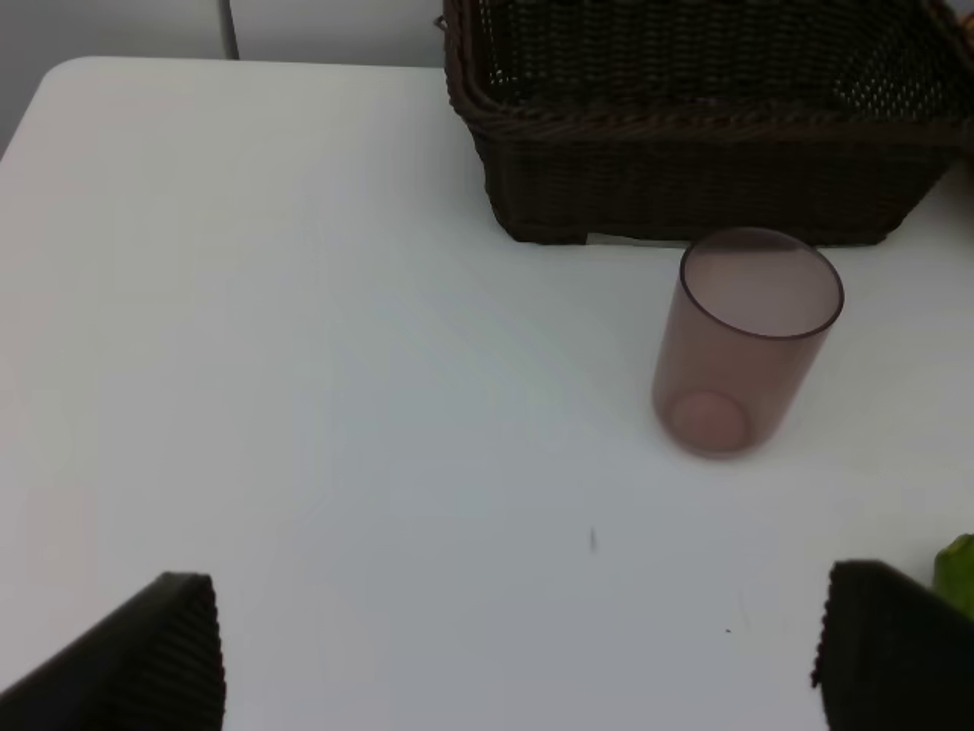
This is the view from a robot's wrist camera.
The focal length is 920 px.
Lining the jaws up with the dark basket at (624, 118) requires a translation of 62 millimetres to the right and 12 millimetres up.
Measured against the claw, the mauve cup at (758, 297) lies right.
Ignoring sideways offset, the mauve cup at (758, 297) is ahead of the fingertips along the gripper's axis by 299 millimetres.
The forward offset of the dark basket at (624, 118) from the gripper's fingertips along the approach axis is 367 millimetres.
